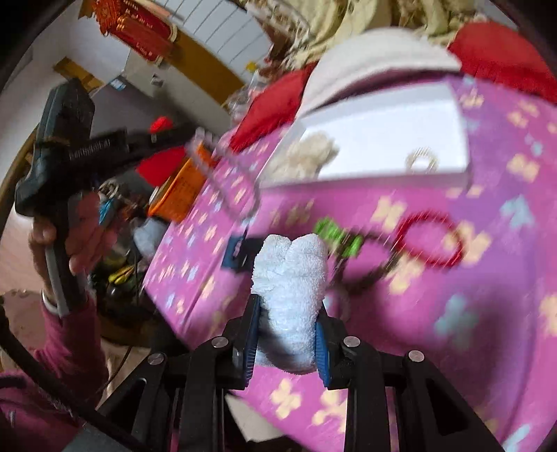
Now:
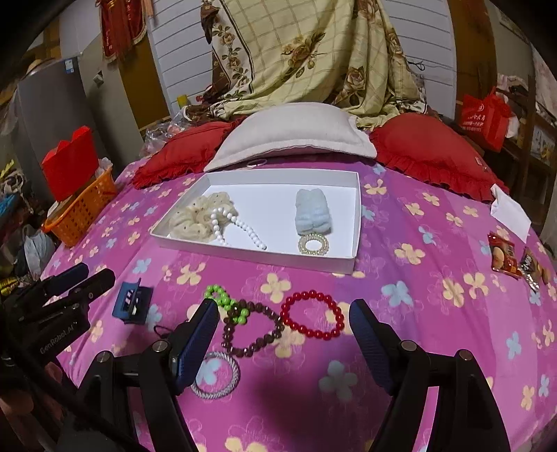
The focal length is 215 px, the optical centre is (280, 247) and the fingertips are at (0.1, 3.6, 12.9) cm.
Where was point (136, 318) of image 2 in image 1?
[246, 267]
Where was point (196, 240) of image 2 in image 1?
[303, 179]
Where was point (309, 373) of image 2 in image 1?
[428, 311]
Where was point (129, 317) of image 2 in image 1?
[238, 268]
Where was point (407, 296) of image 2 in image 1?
[528, 214]
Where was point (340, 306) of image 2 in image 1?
[460, 228]
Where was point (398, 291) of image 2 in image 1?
[518, 208]
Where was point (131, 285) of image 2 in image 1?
[238, 238]
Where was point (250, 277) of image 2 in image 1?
[361, 205]
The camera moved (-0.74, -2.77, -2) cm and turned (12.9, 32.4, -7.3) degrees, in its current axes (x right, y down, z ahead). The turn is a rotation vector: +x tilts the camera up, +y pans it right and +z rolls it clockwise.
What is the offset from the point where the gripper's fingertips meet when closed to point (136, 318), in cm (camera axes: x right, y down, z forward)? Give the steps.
Match in image 1: (246, 267)
Lens distortion: too large to triangulate
Estimated depth ≈ 24.1 cm
Right of the camera ≈ -20.2 cm
Down from the camera ≈ 10.0 cm
From the fingertips = (right, down, depth) - fingertips = (-20.2, 10.0, 24.1) - (0.1, 3.6, 12.9) = (-20.3, 6.4, 11.2) cm
Would closing now pinch that exact spot? no
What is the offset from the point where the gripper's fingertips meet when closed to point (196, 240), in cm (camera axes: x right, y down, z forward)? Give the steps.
Match in image 1: (303, 179)
Lens distortion: too large to triangulate
Estimated depth ≈ 32.9 cm
Right of the camera ≈ -13.5 cm
Down from the camera ≈ -1.1 cm
From the fingertips = (right, down, depth) - fingertips = (-13.5, -1.1, 32.9) - (0.1, 3.6, 12.9) = (-13.6, -4.7, 20.0) cm
Would closing now pinch that exact spot? no
